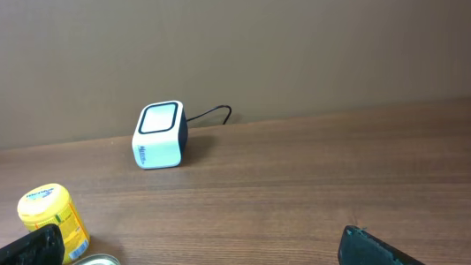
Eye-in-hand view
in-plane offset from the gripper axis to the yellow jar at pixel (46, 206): Left: 18.2 cm, down: 14.4 cm.
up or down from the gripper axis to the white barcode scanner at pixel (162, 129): Down.
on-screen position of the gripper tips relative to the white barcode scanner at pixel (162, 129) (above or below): Below.
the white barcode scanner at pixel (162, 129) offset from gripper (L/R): Left: 7.5 cm.
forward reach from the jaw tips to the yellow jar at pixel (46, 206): 19.3 cm.
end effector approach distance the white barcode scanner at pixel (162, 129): 40.9 cm.
